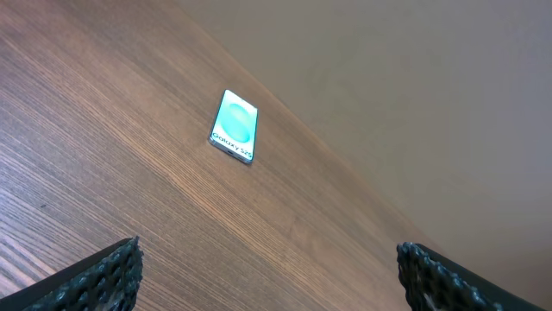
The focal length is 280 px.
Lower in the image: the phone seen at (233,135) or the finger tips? The finger tips
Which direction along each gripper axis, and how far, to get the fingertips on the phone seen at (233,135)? Left by 6.3 centimetres, down by 7.8 centimetres, forward by 30.5 centimetres
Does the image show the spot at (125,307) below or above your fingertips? Below
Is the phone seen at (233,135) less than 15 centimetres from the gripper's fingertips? No
